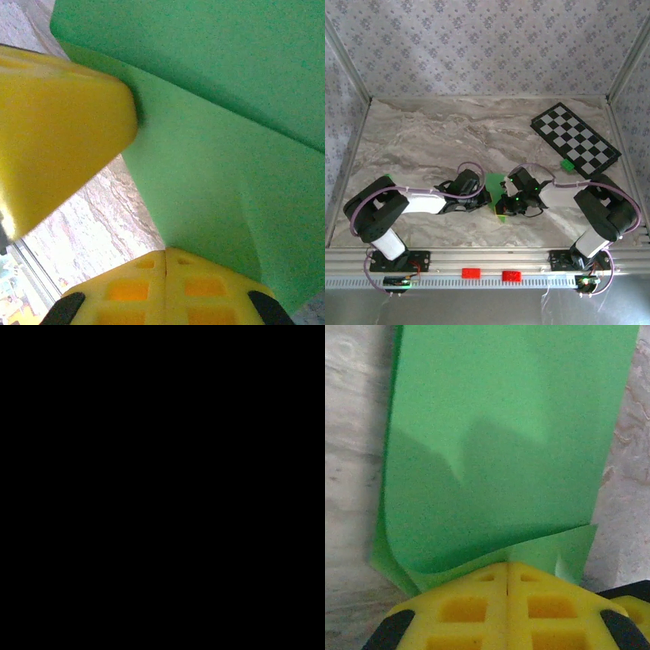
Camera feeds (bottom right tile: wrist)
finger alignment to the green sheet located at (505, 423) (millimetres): left 0, then up 45
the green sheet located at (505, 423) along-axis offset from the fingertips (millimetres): 17
